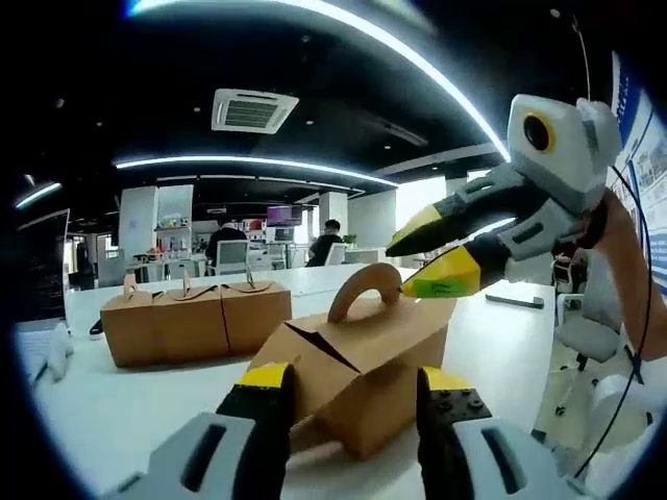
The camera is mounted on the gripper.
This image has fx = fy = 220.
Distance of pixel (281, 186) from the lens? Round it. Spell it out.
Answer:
two hundred four inches
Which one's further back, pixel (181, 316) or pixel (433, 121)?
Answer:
pixel (433, 121)
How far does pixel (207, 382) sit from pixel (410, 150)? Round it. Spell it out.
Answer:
one hundred seventy-nine inches
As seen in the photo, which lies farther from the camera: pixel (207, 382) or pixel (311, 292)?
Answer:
pixel (311, 292)
